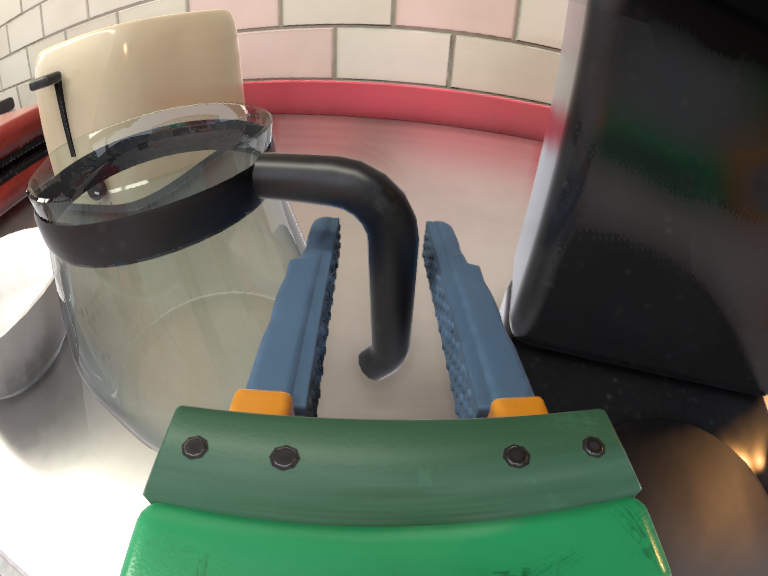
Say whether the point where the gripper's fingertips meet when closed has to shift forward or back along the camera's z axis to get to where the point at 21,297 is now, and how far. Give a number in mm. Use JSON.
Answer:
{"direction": "forward", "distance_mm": 48}

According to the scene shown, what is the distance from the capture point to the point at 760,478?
11.1cm

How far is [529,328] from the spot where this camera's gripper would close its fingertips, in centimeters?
7.8

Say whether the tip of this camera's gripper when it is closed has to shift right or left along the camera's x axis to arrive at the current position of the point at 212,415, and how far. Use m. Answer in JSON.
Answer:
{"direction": "left", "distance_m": 0.029}

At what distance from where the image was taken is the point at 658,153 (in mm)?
104

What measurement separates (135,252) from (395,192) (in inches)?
3.19

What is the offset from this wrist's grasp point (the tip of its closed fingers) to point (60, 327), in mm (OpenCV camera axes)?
(-196, 46, 14)

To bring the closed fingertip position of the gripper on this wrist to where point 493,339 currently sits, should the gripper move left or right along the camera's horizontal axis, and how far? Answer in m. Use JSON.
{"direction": "right", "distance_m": 0.029}

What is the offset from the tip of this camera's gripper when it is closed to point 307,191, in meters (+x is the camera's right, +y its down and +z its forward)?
(-0.023, -0.008, -0.050)

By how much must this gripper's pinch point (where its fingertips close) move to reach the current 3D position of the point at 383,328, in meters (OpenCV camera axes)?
(0.001, 0.038, -0.018)

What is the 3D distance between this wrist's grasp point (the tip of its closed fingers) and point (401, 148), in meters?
0.355

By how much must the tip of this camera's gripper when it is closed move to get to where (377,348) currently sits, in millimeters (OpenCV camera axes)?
(-2, 47, -9)

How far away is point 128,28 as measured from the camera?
242 mm

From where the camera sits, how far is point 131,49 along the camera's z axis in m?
0.253

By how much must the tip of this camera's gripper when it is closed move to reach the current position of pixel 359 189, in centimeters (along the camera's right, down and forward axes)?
(-0.6, -0.7, -5.2)

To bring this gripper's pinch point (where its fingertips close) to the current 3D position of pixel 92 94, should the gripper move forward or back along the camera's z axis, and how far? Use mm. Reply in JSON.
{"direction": "forward", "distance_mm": 85}

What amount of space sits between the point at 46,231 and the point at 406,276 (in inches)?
4.87

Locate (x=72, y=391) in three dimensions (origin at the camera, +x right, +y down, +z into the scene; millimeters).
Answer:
(-188, 63, 178)

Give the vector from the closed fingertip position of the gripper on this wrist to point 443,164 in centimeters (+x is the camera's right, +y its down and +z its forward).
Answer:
(7.2, -12.5, 28.1)
